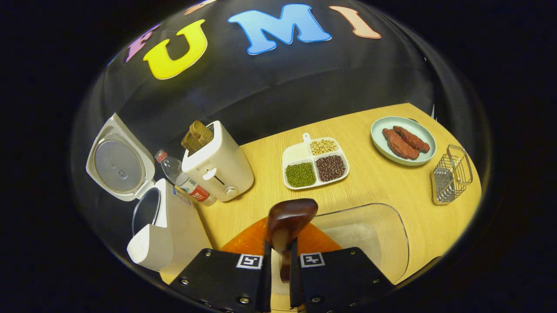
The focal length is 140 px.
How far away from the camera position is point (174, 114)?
0.431 m

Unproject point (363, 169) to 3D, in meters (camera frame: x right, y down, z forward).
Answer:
(0.188, 0.027, 0.276)

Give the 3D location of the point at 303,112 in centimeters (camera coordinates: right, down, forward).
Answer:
(9.4, -21.2, 52.5)

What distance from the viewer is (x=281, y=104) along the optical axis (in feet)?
1.615

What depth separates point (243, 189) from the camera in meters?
0.340

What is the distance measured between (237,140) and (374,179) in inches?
20.64

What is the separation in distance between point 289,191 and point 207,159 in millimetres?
194

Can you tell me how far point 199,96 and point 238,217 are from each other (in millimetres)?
487

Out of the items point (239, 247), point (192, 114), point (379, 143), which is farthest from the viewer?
point (192, 114)

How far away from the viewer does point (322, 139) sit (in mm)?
380

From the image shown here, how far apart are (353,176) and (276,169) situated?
0.199 m

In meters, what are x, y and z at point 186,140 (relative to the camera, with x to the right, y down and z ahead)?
(-0.217, -0.048, 0.267)

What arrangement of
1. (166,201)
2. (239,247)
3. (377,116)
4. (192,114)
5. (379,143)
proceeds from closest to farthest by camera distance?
(239,247), (166,201), (379,143), (377,116), (192,114)

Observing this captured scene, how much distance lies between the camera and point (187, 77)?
0.346 meters

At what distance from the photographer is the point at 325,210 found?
0.801 ft

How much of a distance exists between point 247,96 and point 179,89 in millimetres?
284

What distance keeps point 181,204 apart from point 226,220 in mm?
124

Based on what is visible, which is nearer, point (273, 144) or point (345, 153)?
point (345, 153)

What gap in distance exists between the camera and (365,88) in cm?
45.3

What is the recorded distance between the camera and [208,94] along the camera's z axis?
418 mm

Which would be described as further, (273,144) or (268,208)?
(273,144)

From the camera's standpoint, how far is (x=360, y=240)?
0.167m

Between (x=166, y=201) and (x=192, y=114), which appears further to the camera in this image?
(x=192, y=114)
